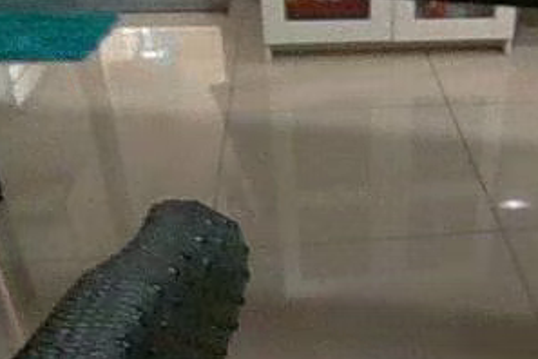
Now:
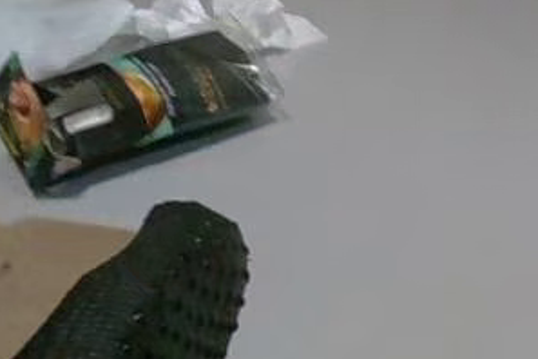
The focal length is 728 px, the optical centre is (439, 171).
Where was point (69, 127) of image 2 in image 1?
out of view
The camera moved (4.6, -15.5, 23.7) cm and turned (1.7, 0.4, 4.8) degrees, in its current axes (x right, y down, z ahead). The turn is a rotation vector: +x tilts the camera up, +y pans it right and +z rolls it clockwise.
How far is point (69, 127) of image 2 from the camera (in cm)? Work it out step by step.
In image 1: out of view, so can't triangulate
Depth by eye: about 25.5 cm
